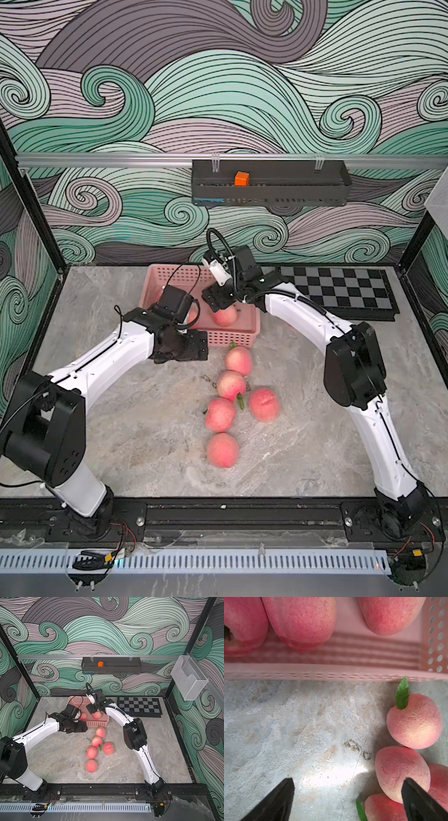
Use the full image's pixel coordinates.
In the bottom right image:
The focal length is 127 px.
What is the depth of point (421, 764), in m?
0.171
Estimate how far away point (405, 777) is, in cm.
16.2
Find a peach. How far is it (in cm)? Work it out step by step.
Position in the image: (400, 769)
Edges: (378, 782), (424, 760)
Size in the image = sqrt((424 - 378)^2 + (782 - 760)^2) = 51 px
Physical size: about 7.0 cm
Distance = focal length * physical size / size in the image = 127 * 7.0 / 51 = 17.4 cm
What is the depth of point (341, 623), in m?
0.185
